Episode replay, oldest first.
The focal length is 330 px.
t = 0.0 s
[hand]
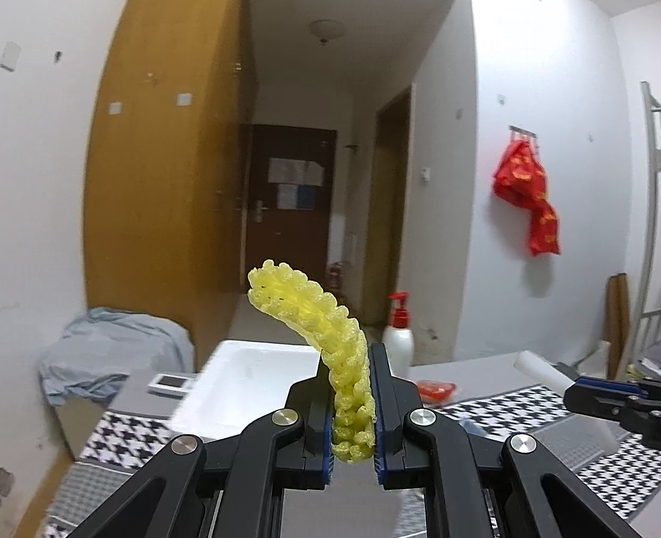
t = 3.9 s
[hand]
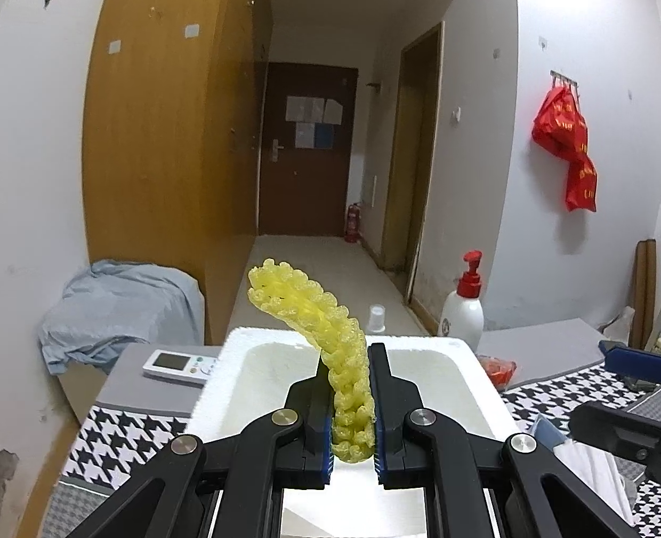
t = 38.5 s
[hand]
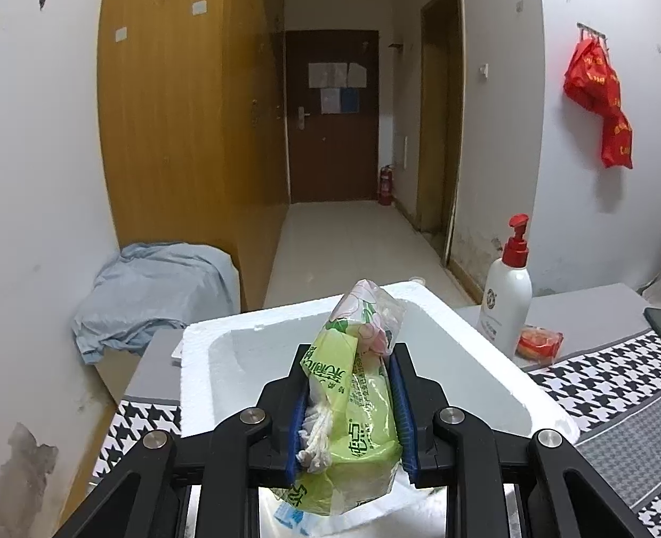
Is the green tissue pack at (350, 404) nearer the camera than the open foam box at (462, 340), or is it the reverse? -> the green tissue pack
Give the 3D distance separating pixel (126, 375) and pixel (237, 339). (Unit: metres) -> roughly 1.1 meters
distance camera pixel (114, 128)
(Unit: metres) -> roughly 1.1 meters
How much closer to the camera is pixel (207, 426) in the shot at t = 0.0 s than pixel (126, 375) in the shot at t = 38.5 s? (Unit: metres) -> 0.8 meters
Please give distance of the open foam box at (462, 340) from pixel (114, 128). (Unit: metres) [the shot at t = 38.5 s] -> roughly 1.5 meters
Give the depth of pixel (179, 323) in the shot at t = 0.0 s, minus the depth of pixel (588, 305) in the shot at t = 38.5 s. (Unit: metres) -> 0.9 meters
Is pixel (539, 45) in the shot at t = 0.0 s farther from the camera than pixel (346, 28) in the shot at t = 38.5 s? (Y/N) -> N
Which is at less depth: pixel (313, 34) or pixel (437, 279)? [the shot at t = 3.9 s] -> pixel (437, 279)
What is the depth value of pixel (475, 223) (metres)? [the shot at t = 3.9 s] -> roughly 1.5 meters
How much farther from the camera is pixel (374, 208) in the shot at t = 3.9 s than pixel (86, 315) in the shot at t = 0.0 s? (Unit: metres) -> 2.0 meters
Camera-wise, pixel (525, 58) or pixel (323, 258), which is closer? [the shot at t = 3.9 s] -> pixel (525, 58)
